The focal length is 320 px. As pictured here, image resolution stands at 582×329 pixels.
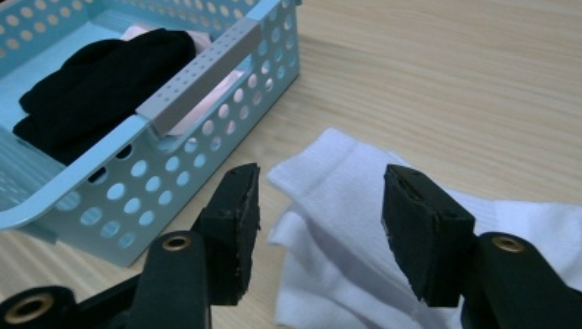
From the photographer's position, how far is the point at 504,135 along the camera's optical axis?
207 mm

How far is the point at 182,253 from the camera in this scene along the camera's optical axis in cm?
6.4

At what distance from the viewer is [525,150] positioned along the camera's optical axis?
199mm

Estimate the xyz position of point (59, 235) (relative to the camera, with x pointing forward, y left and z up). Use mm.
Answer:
(138, 100, -31)

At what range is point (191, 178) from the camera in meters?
0.198

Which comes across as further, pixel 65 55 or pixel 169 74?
pixel 65 55

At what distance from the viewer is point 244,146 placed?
0.230 m

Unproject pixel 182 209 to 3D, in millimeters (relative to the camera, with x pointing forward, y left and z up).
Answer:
(206, 70, -29)

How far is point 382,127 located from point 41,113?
0.837 feet

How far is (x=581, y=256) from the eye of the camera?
0.485 feet

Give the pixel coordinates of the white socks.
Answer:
[365,235]

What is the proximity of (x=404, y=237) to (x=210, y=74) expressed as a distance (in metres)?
0.118

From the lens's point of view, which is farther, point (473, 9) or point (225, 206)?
point (473, 9)

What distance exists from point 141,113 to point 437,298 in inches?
5.10

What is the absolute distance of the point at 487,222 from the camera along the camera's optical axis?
0.568 feet

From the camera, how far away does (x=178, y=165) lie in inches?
7.21

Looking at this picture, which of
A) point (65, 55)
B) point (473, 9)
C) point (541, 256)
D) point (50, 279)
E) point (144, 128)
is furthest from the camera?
point (65, 55)

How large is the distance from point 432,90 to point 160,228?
0.696 ft
